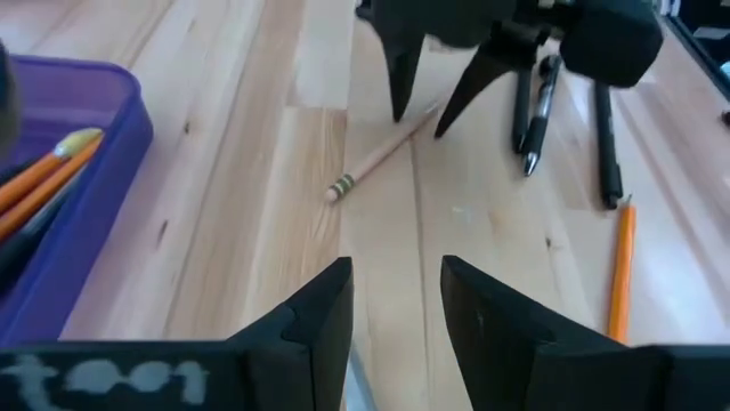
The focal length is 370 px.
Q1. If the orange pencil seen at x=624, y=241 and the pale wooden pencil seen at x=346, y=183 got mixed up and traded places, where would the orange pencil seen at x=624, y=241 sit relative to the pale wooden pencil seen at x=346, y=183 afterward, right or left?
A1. left

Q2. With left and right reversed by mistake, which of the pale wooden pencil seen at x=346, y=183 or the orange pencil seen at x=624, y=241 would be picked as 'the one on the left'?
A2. the orange pencil

